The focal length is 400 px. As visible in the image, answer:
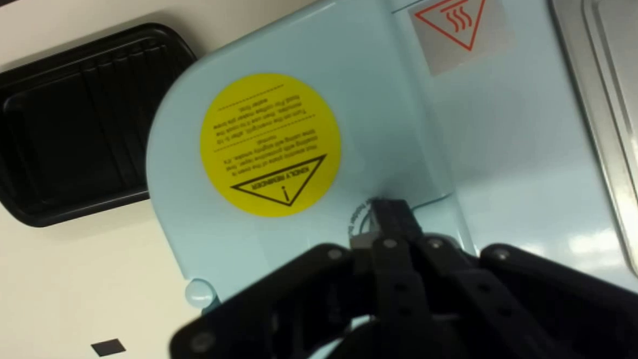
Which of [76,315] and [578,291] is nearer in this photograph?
[578,291]

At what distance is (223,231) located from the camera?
19.0 cm

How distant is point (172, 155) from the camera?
18.6 centimetres

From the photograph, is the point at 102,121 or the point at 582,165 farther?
the point at 102,121

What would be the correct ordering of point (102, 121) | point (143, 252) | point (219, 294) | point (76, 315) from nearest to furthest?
point (219, 294), point (102, 121), point (143, 252), point (76, 315)

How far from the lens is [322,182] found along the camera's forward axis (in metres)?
0.178

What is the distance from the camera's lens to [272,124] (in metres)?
0.175

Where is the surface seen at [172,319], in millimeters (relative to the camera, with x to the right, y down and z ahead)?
(-165, 157, 448)

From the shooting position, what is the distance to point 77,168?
16.58 inches

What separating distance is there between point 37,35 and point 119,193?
179 mm

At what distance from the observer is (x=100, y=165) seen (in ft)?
1.367

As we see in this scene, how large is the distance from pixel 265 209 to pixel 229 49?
7.3 cm

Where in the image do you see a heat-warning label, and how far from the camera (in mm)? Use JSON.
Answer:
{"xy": [460, 19], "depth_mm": 162}

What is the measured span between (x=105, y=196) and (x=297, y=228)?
29.6cm

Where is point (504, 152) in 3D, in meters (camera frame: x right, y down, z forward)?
(0.079, -0.012, 0.171)

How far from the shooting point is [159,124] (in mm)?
184

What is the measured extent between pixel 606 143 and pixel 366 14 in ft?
0.370

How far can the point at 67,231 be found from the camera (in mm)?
437
